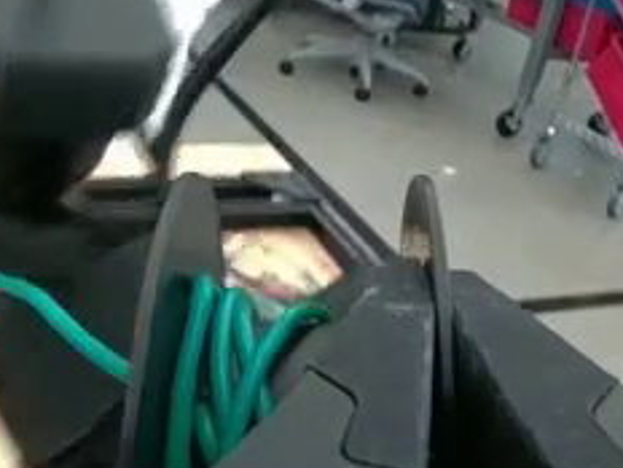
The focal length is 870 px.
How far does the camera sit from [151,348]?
0.108 meters

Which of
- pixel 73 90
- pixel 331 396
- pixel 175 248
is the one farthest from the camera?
pixel 73 90

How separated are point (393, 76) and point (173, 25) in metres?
3.912

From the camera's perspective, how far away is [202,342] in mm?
115

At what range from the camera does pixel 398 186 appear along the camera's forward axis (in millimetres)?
2919

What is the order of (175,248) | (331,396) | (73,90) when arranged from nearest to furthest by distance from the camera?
(331,396) → (175,248) → (73,90)

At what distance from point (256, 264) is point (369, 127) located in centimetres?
269.4

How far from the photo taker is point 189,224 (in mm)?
122

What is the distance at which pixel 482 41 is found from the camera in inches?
198.77

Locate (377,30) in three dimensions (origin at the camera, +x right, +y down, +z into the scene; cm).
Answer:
(29.8, -91.1, 383.0)

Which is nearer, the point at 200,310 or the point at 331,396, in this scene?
the point at 331,396

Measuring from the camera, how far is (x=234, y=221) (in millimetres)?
776

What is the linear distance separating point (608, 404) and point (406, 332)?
0.021m

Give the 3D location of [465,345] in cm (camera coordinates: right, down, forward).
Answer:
(1.5, 1.1, 8.5)

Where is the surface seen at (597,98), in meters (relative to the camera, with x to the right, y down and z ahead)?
(1.102, -0.522, 3.262)

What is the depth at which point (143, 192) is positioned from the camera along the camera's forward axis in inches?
30.56

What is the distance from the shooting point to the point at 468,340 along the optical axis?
0.085 metres

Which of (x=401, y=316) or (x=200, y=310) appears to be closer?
(x=401, y=316)

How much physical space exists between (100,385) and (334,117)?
3.217 m

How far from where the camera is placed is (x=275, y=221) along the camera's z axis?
2.608ft

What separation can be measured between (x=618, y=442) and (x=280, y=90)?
3.583 m

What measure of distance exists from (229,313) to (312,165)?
9.288ft
